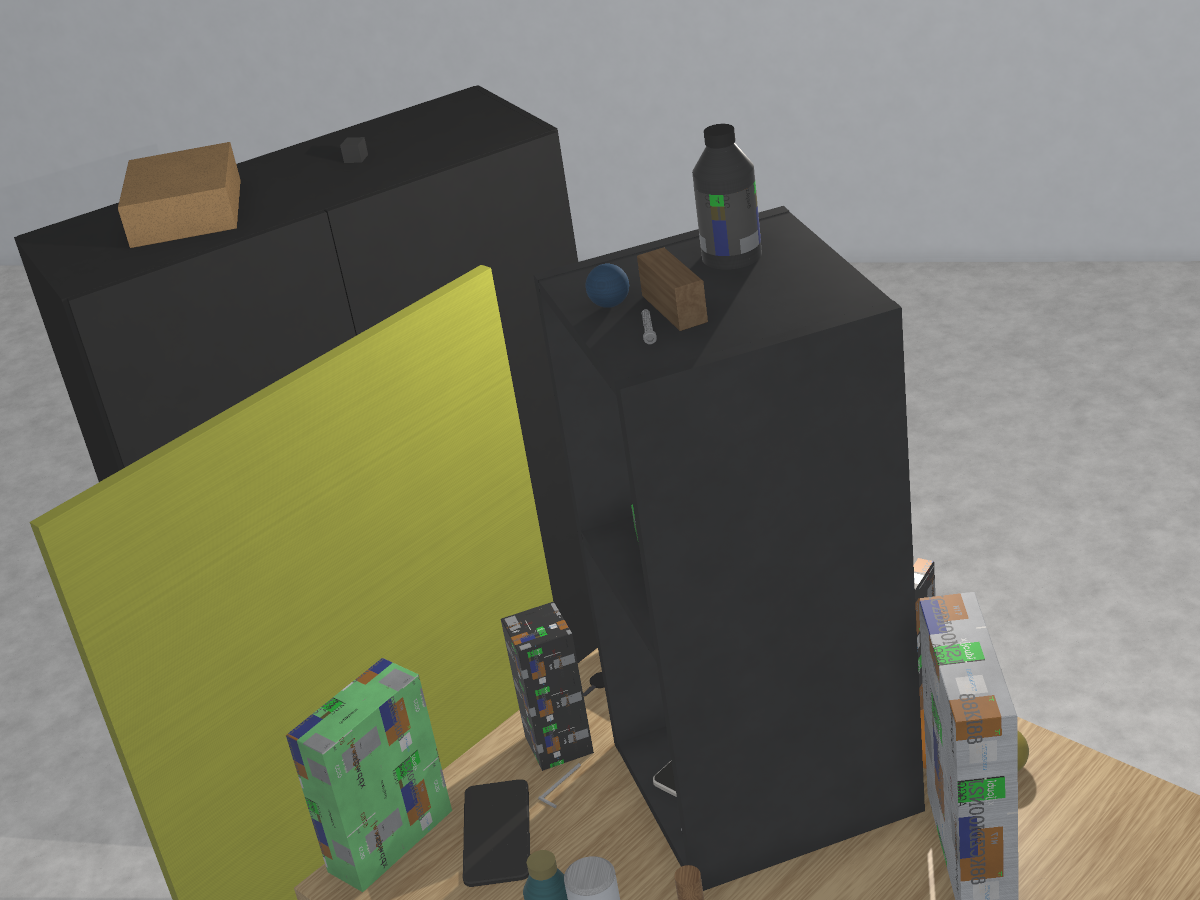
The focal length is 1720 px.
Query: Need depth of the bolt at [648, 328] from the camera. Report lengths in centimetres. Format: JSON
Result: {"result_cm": 162}
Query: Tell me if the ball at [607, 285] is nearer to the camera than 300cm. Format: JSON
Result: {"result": true}
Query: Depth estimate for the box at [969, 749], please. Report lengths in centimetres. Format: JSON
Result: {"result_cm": 168}
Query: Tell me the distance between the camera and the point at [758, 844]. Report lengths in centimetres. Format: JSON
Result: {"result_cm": 189}
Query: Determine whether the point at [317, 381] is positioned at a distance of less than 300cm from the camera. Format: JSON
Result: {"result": true}
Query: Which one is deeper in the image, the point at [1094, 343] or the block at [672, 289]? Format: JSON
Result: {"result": "point at [1094, 343]"}
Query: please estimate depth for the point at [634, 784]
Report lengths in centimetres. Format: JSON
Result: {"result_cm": 206}
